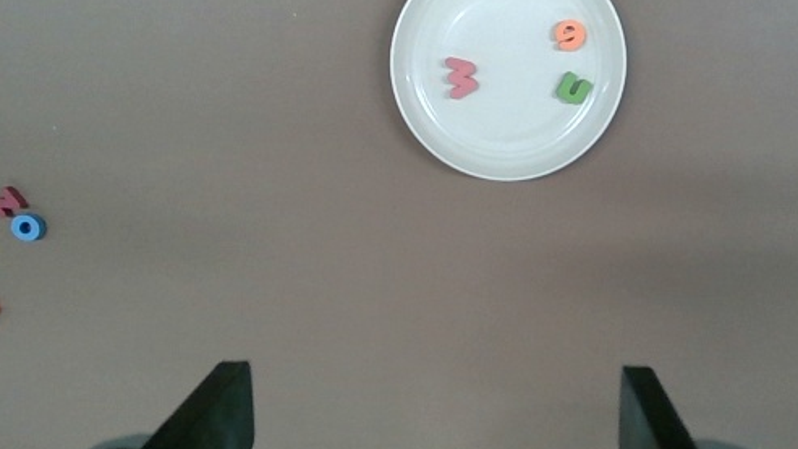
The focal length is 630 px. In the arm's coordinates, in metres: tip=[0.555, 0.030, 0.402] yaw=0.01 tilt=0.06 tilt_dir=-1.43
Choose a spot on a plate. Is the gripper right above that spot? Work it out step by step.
Plate: at (488, 12)
Where the gripper would land: (462, 140)
Gap right in the picture ~ 0.023 m
Gap up in the picture ~ 0.110 m
Picture right, in the arm's axes = (cos(yaw), sin(yaw)) = (cos(0.01), sin(0.01)) = (1.000, 0.010)
Picture up, in the arm's axes = (-sin(yaw), cos(yaw)) = (-0.010, 1.000)
Move = gap right * picture right + gap up * picture up = 0.023 * (1.000, 0.010) + 0.110 * (-0.010, 1.000) = (0.022, 0.110) m
Goal = tip + move = (0.555, 0.030) + (0.022, 0.110) = (0.577, 0.140) m
Length of the move = sqrt(0.022**2 + 0.110**2) = 0.112 m
Lined up (within 0.02 m)? 0.112 >= 0.02, so no
